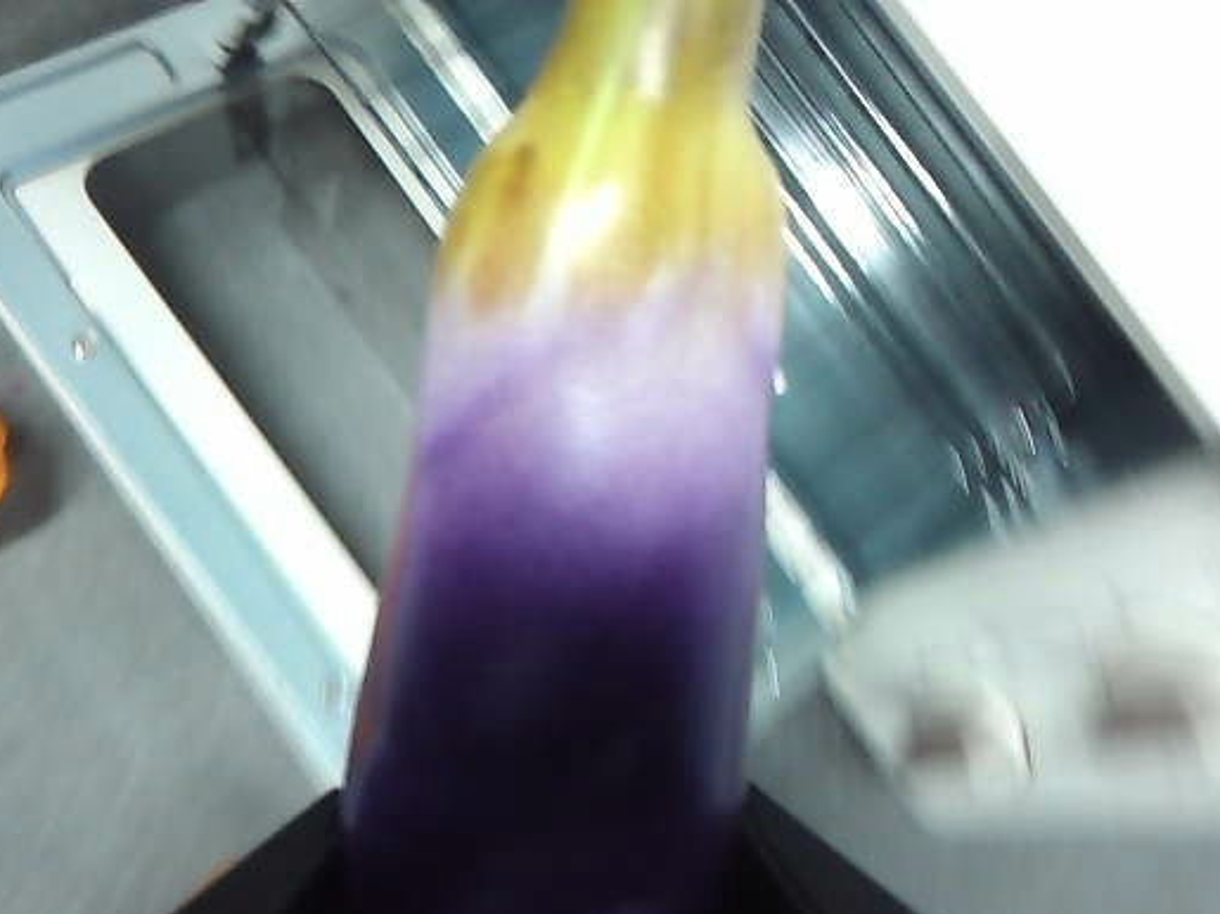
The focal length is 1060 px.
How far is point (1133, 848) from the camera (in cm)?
42.4
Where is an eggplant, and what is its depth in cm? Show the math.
Location: (574, 711)
Edge pixels: (393, 555), (759, 583)
Apparent span = sqrt((759 - 393)^2 + (583 - 555)^2) = 367 px
Real span: about 3.8 cm
Depth = focal length * real span / apparent span = 1060 * 3.8 / 367 = 11.0 cm
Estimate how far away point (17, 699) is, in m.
0.315
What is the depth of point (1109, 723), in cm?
27.4
